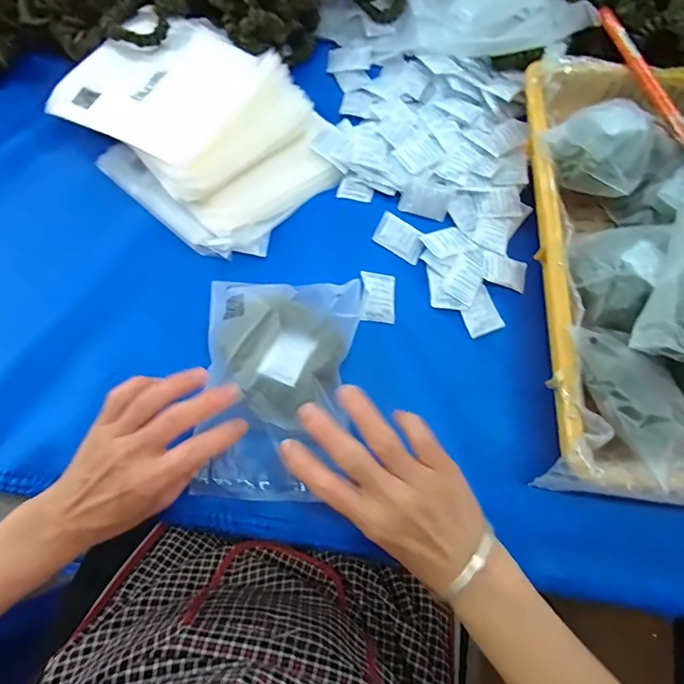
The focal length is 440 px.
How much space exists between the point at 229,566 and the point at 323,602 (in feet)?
0.369

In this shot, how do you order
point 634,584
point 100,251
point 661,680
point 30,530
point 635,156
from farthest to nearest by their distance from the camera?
point 661,680 → point 100,251 → point 635,156 → point 634,584 → point 30,530

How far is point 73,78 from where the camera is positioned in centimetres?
41.9

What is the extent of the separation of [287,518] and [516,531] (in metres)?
0.182

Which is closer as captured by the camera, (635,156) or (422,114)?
(635,156)

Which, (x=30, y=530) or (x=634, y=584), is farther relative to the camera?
(x=634, y=584)

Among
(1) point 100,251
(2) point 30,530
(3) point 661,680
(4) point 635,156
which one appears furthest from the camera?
(3) point 661,680

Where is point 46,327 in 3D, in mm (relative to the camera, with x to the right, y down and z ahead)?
(-252, -13, 375)

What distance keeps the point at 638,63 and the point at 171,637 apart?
65.9cm

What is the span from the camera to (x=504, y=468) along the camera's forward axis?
0.366 m

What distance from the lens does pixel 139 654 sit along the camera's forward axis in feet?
1.146

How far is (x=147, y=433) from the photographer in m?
0.285

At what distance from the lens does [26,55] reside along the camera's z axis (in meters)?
0.462

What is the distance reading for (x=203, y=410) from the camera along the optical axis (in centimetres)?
29.6

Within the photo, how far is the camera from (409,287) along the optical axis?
1.327 ft

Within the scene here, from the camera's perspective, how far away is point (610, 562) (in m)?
0.342

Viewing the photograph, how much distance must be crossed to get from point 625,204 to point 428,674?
47.1 cm

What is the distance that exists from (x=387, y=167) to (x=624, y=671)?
60.3 centimetres

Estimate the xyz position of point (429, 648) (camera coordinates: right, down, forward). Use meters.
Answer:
(0.086, 0.301, 0.431)

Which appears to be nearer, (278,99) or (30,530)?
(30,530)

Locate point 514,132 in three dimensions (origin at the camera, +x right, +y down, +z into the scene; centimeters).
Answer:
(18.5, -22.4, 46.9)

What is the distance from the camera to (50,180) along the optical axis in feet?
1.378

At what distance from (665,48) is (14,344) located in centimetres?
65.1
